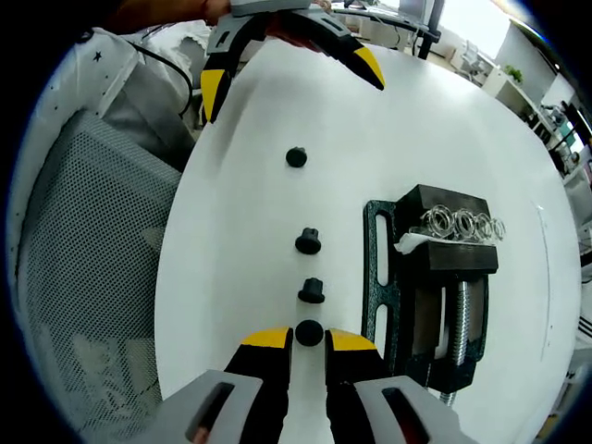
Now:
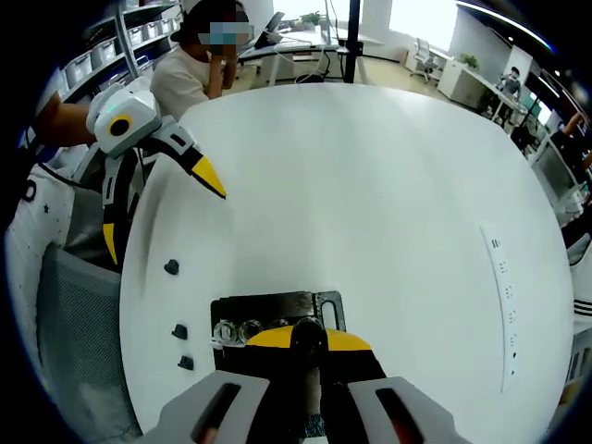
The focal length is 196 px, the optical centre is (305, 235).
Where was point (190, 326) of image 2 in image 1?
[324, 235]
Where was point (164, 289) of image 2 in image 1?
[275, 185]
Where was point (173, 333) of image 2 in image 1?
[297, 242]
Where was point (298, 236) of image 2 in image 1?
[438, 162]
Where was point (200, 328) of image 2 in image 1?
[341, 240]
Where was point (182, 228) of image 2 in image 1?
[304, 124]
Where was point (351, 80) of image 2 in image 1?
[422, 61]
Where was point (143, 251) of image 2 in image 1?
[233, 142]
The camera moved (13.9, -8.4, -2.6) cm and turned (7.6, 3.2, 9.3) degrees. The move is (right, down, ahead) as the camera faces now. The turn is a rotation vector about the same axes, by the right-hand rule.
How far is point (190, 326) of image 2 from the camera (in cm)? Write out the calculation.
Same point in image 1: (324, 235)
Lens distortion: too large to triangulate
Depth ≈ 17.8 cm
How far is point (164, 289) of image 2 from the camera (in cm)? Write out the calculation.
Same point in image 1: (275, 185)
Lens distortion: too large to triangulate
Depth ≈ 19.6 cm
